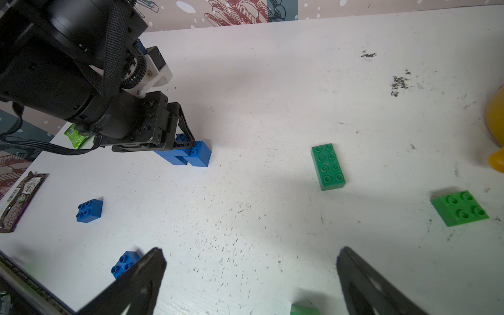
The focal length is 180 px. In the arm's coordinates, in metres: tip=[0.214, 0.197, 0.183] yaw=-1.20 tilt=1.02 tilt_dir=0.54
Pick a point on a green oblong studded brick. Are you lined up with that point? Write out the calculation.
Green oblong studded brick: at (329, 174)
Where the gripper would land if lowered vertically: (284, 264)
Gap right in the picture ~ 0.077 m
Gap up in the picture ~ 0.106 m
Picture right, in the arm's axes = (cos(yaw), sin(yaw)) = (cos(-1.20), sin(-1.20)) = (0.362, -0.932)
Picture up, in the arm's axes = (-sin(yaw), cos(yaw)) = (0.932, 0.362)
Move = gap right * picture right + gap up * picture up = 0.077 * (0.362, -0.932) + 0.106 * (0.932, 0.362) = (0.127, -0.033) m
New position = tip + move = (0.214, 0.197) + (0.127, -0.033) = (0.341, 0.164) m
Distance to move = sqrt(0.127**2 + (-0.033)**2) = 0.131 m
Lined up (within 0.02 m)? 0.131 >= 0.02, so no
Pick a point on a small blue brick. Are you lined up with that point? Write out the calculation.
Small blue brick: at (90, 209)
Where the gripper would land if lowered vertically: (284, 264)
Gap right in the picture ~ -0.355 m
Gap up in the picture ~ 0.080 m
Picture right, in the arm's axes = (cos(yaw), sin(yaw)) = (cos(-1.20), sin(-1.20)) = (0.362, -0.932)
Picture up, in the arm's axes = (-sin(yaw), cos(yaw)) = (0.932, 0.362)
Move = gap right * picture right + gap up * picture up = -0.355 * (0.362, -0.932) + 0.080 * (0.932, 0.362) = (-0.054, 0.360) m
New position = tip + move = (0.214, 0.197) + (-0.054, 0.360) = (0.160, 0.557) m
Distance to move = sqrt((-0.054)**2 + 0.360**2) = 0.364 m
Lined up (within 0.02 m)? 0.364 >= 0.02, so no
